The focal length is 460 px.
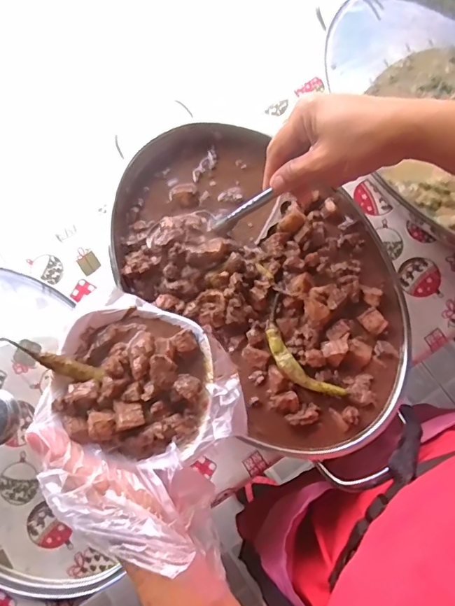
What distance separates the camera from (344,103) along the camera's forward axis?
32.9cm

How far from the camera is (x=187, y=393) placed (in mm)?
310

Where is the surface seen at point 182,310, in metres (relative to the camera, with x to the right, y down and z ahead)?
(-0.041, 0.007, 0.418)

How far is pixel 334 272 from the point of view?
1.396 ft

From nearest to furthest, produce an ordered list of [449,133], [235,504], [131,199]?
[449,133] → [131,199] → [235,504]

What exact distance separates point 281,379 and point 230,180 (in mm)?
205

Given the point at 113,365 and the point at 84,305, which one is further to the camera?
the point at 84,305

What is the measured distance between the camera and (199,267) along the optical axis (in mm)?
419

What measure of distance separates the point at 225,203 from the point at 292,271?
102mm

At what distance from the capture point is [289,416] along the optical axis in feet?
1.292

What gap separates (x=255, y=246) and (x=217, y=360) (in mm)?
153

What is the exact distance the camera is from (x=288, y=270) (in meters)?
0.429

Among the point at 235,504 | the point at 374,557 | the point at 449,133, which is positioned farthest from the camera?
the point at 235,504

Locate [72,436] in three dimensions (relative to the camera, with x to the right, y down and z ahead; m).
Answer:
(-0.102, 0.088, 0.305)

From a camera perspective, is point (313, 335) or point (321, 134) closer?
point (321, 134)

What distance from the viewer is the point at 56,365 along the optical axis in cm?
31.6

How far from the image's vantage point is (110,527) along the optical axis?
0.265m

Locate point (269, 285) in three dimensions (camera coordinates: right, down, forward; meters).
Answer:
(0.038, -0.016, 0.421)

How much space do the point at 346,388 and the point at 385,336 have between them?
58 mm

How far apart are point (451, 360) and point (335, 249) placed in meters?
0.977

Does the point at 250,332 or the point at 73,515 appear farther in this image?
the point at 250,332

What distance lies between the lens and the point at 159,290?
0.426 metres

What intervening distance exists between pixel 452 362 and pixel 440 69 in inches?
36.62
